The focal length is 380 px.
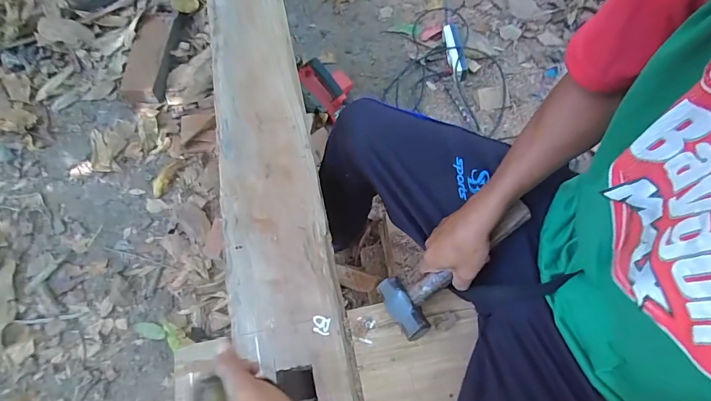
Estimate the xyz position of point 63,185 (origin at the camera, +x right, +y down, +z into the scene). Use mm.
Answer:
(-801, -41, 1039)

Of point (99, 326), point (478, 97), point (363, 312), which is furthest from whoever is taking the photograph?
point (478, 97)

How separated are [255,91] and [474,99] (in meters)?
0.73

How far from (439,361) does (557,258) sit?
21.5 cm

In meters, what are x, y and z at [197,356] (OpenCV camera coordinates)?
(-0.222, 0.218, 0.532)

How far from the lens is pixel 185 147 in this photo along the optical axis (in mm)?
1066

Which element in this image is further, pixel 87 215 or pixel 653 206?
pixel 87 215

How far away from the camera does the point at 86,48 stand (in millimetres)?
1233

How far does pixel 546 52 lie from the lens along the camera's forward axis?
121.0cm

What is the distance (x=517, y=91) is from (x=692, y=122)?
3.312 feet

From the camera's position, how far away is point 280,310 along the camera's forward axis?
55.0cm

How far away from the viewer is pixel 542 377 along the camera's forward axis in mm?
456

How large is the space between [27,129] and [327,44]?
3.014 ft

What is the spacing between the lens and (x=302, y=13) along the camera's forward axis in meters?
1.32

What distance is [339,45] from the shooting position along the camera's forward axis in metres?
1.24

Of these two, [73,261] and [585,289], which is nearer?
[585,289]

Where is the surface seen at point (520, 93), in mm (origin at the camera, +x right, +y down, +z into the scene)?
(501, -324, 1150)

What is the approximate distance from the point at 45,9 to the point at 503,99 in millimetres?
1499

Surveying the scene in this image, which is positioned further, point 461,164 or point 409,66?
point 409,66

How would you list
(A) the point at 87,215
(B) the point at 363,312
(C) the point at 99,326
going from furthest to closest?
(A) the point at 87,215, (C) the point at 99,326, (B) the point at 363,312

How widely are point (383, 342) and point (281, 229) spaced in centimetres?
22.9

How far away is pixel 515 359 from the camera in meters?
0.48

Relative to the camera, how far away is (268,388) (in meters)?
0.35
